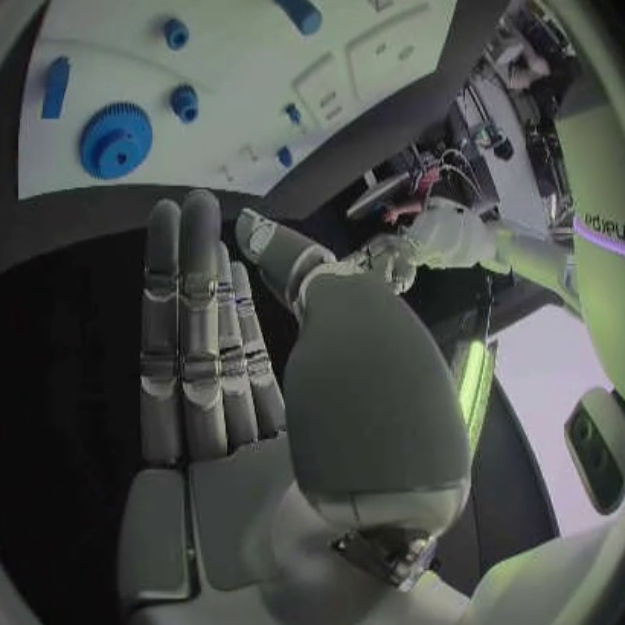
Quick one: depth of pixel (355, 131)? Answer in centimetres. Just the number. 34.2
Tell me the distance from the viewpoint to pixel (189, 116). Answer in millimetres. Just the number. 116
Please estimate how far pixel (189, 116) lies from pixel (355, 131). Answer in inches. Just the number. 13.0
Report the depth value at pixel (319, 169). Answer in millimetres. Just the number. 436
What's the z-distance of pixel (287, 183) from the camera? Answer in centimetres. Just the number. 41.6
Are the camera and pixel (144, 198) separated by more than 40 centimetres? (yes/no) No.
